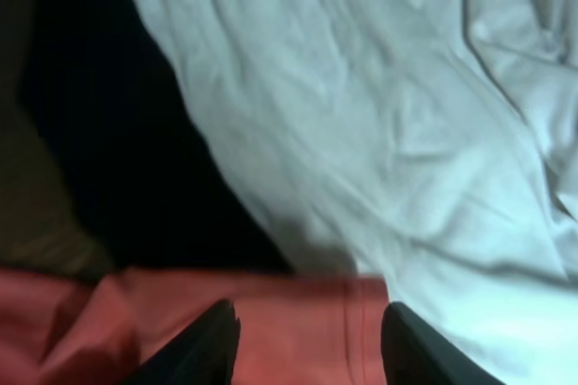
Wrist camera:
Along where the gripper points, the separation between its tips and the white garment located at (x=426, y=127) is 2.3 inches.
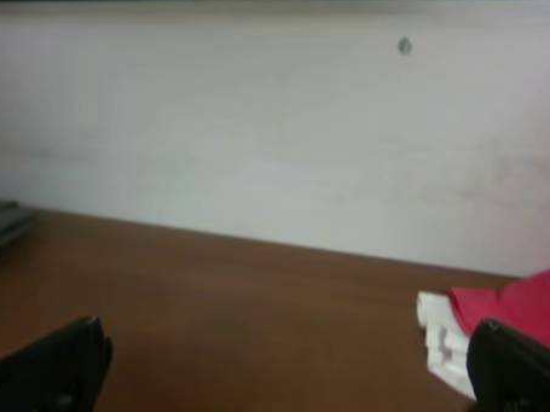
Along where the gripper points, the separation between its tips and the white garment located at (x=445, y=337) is 11.3 inches.
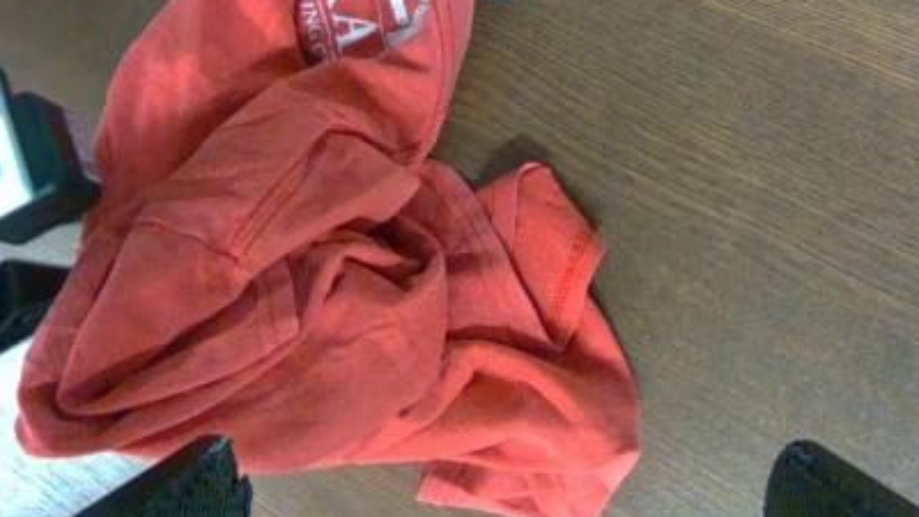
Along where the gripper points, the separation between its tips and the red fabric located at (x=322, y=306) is 7.7 inches.
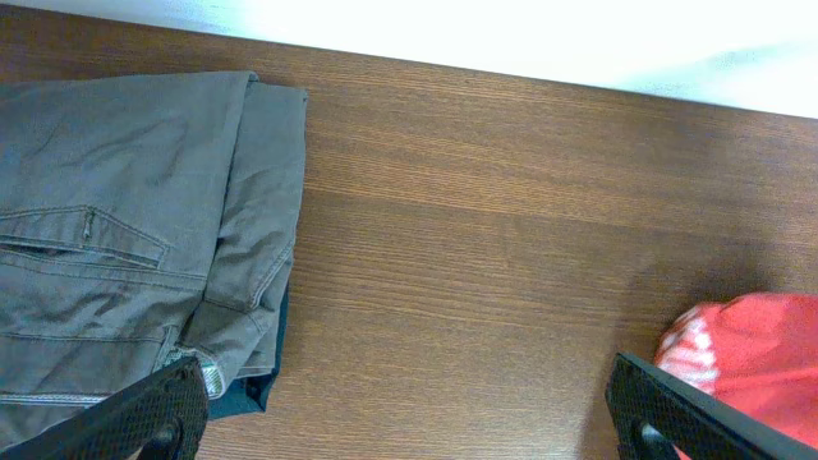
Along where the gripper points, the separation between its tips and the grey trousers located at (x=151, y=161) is 8.7 inches.
